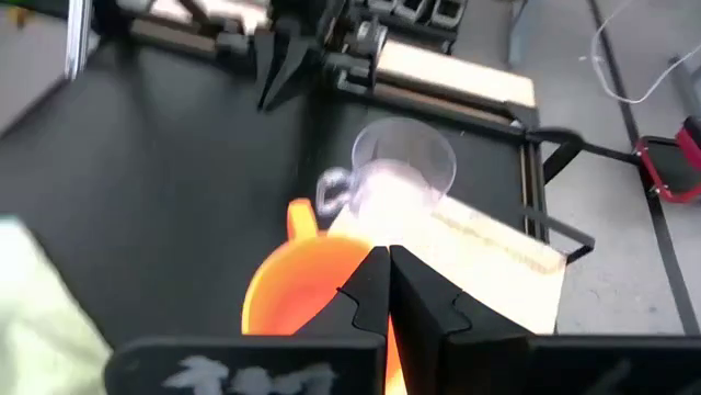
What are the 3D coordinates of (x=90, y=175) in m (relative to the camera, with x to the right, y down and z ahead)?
(-0.334, -0.032, 0.449)

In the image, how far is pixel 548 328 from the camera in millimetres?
273

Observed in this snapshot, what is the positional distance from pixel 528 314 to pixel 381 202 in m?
0.145

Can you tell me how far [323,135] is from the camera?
0.537 meters

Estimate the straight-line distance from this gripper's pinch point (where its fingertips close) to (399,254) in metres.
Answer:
0.012

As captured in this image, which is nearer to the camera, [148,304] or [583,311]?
[148,304]

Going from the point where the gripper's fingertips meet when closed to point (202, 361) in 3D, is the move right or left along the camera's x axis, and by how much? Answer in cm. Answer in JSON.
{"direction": "left", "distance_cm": 2.6}

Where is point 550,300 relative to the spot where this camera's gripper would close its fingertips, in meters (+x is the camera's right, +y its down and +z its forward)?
(0.152, 0.063, 0.180)

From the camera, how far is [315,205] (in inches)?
18.56

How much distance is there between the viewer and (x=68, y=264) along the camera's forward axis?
0.388m

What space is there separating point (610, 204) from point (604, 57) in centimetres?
126.3

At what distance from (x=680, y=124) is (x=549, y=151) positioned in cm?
223.4

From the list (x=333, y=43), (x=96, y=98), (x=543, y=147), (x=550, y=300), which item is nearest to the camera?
(x=550, y=300)

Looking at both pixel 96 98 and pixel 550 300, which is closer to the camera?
pixel 550 300

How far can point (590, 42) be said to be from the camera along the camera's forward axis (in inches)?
96.39

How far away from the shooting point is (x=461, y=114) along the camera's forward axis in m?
0.589

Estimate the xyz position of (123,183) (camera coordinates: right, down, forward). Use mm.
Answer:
(-291, -21, 449)

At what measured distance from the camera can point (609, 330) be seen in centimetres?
136.6

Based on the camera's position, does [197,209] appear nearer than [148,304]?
No

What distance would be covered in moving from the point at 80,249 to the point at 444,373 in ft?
1.538

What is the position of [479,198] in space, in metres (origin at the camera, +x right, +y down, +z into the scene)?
(0.185, -0.003, 0.516)

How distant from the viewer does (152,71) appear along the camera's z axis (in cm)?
55.7

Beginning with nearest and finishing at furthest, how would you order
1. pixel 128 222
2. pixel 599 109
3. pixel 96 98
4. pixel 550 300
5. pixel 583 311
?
pixel 550 300, pixel 128 222, pixel 96 98, pixel 583 311, pixel 599 109

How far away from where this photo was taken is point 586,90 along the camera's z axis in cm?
215.0

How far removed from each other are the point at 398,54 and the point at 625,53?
2641mm

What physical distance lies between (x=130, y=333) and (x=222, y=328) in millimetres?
91

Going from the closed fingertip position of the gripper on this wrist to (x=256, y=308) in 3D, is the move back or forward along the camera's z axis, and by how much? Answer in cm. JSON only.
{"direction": "forward", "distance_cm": 7.1}
